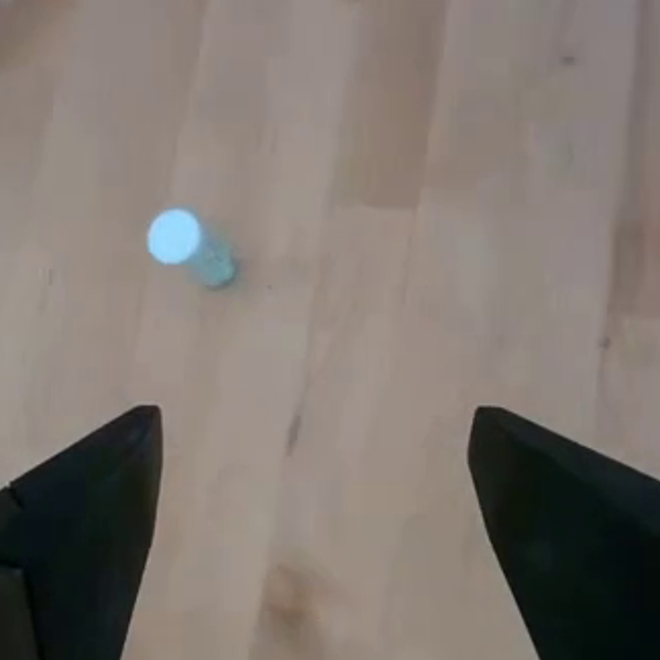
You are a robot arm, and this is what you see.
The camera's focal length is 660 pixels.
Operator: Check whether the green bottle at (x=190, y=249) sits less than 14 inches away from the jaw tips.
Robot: Yes.
